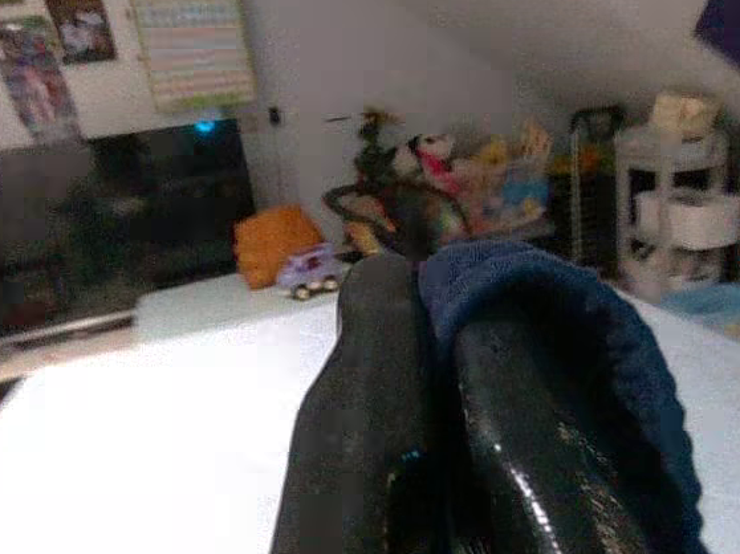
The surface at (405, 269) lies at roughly 3.4 in from the camera.
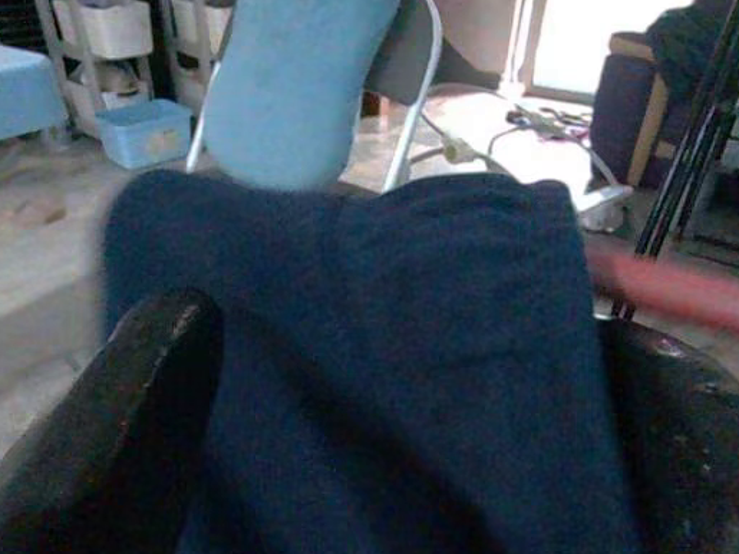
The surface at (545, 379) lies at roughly 3.3 in from the camera.
